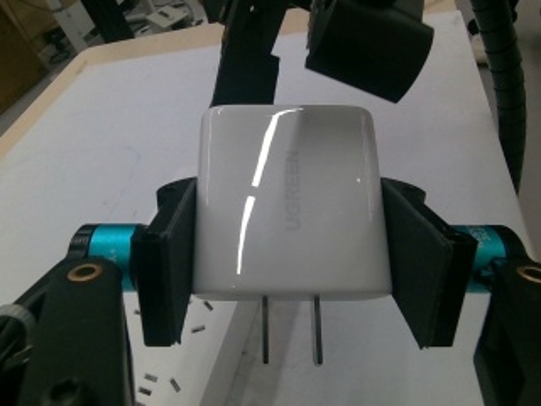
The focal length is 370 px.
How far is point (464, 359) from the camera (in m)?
0.18
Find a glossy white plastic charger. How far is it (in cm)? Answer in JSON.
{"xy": [291, 244], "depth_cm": 7.9}
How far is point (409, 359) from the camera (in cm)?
18.4
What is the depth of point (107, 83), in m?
0.49
